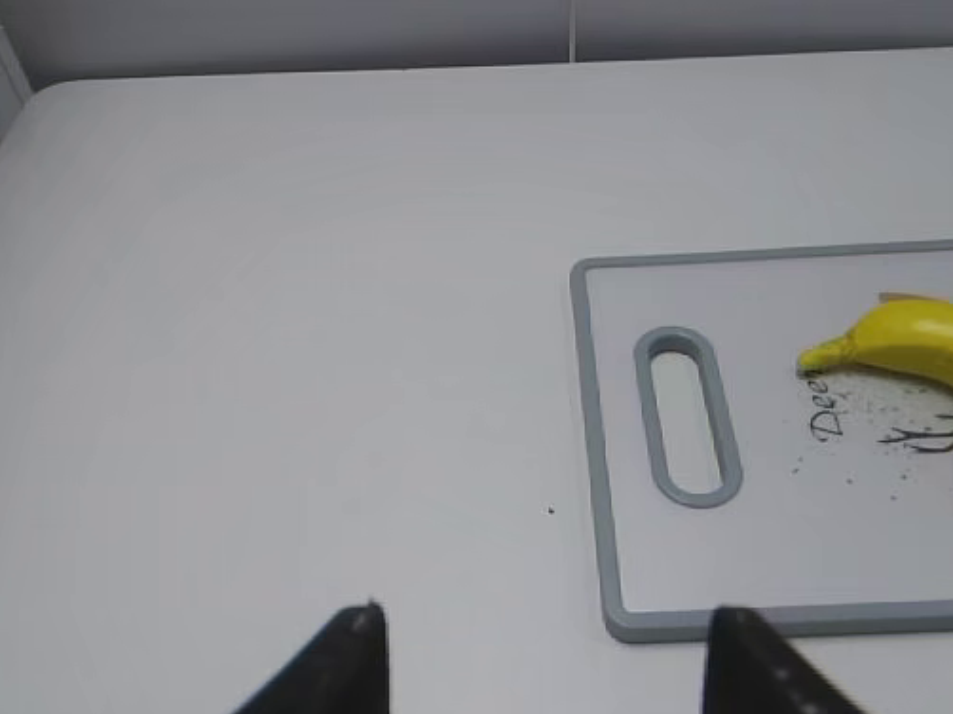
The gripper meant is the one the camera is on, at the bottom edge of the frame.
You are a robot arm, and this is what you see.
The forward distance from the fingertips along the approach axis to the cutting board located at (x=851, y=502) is 0.266 meters.
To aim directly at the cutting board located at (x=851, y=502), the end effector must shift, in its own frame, down.
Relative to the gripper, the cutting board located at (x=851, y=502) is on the right.
